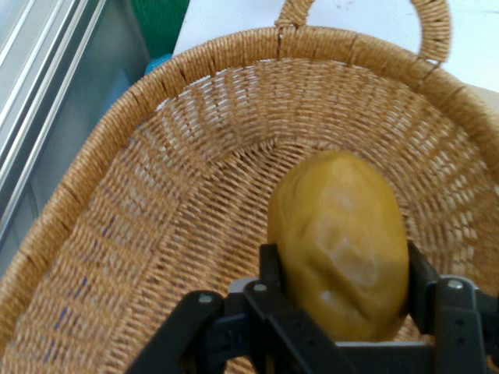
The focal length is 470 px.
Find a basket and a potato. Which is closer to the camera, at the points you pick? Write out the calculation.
Basket: at (171, 195), depth ≈ 33.4 cm
Potato: at (341, 246), depth ≈ 15.2 cm
Compare the depths: 15.2 < 33.4
Closer to the camera: potato
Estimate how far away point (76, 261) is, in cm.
28.7
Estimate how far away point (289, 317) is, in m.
0.113
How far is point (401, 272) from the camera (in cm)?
15.8
